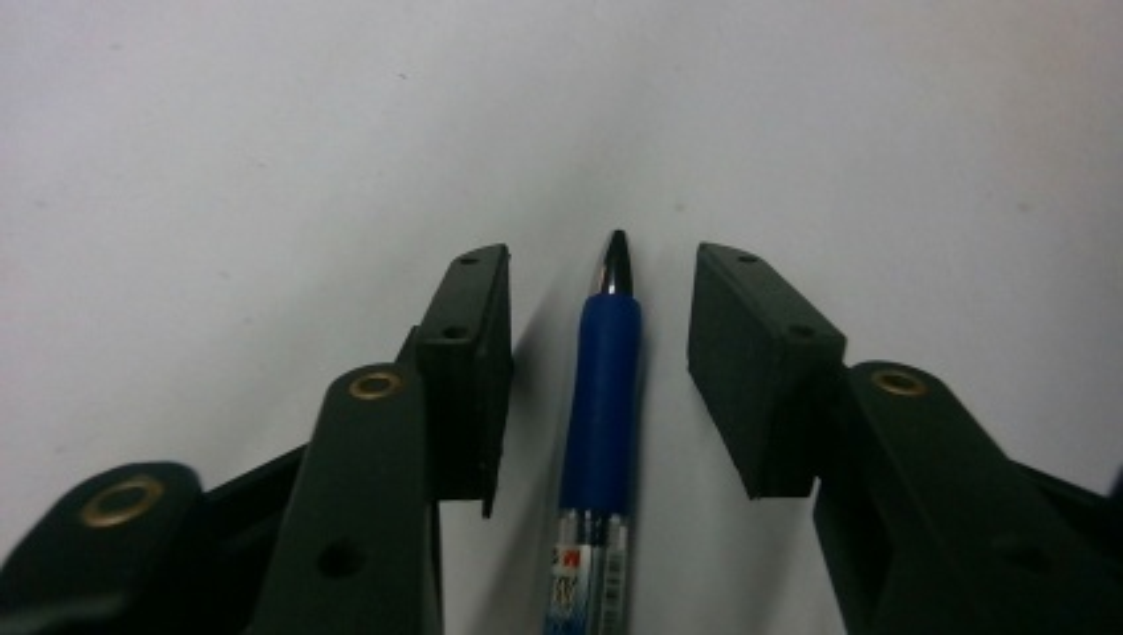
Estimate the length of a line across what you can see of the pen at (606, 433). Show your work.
Physical size ≈ 1.1 cm
Endpoints: (570, 431), (634, 435)
Apparent size = sqrt((634 - 570)^2 + (435 - 431)^2) = 64 px
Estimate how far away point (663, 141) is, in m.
0.130
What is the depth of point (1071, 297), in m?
0.114
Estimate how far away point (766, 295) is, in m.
0.081
